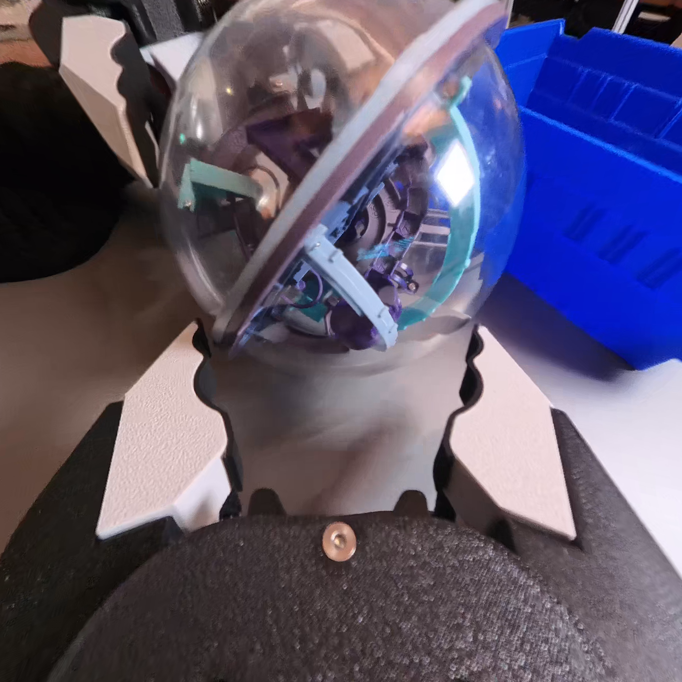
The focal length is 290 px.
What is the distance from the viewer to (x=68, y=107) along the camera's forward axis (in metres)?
0.23

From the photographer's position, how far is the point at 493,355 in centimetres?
10.3

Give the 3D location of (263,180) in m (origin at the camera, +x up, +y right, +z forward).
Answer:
(0.047, -0.022, 0.083)

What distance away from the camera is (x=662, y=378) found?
191mm

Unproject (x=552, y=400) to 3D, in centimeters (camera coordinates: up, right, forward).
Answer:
(-3.8, 13.5, 18.2)

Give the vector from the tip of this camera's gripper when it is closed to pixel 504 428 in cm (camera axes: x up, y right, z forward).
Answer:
(-3.7, 4.3, -7.8)

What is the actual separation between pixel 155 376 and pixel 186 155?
0.07 meters

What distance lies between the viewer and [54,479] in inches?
2.46

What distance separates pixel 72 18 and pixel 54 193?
0.19 m

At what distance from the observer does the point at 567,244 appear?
18.7 cm

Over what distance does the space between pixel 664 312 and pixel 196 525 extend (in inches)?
9.57

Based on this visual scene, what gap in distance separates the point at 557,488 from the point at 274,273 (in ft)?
0.27

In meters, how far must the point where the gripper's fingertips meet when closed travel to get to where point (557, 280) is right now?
0.17

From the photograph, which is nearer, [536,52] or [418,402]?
[418,402]

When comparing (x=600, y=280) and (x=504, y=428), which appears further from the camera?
(x=600, y=280)

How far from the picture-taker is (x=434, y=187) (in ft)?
0.28

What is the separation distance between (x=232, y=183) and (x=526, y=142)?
186 millimetres

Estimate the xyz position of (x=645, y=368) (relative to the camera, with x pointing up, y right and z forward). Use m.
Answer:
(-0.018, 0.199, 0.187)

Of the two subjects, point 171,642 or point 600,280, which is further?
point 600,280

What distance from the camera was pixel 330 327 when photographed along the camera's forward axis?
100 mm

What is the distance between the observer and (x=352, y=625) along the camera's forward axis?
0.04m

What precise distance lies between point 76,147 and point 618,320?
17.16 inches

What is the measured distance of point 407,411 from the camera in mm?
177

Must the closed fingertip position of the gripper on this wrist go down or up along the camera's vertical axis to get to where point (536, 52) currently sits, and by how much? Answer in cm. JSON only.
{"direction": "up", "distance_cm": 27.9}

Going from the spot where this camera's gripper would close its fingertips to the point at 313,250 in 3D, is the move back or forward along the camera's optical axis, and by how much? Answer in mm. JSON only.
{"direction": "back", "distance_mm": 78}

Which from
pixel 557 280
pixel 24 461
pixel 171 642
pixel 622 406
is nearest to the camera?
pixel 171 642

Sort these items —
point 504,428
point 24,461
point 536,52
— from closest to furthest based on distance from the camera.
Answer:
point 504,428
point 24,461
point 536,52
